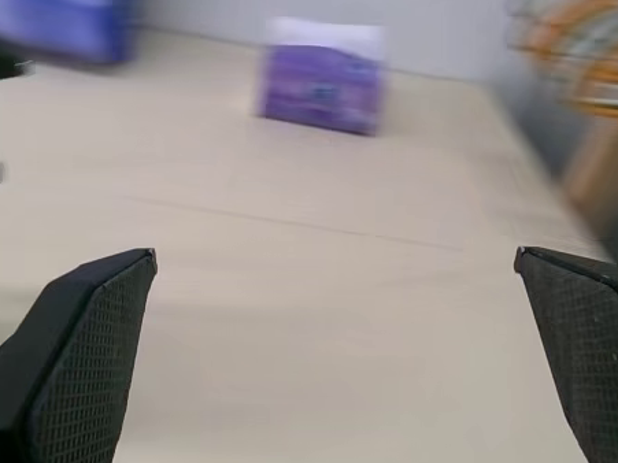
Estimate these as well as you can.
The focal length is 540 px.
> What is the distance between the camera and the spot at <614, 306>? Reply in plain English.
It's about 0.077m away.
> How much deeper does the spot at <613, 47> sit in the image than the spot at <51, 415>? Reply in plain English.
I'd say 0.268m.
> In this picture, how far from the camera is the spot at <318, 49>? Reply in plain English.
0.514m from the camera.
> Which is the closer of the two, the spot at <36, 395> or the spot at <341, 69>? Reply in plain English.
The spot at <36, 395> is nearer.
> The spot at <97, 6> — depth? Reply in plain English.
It's 0.496m away.
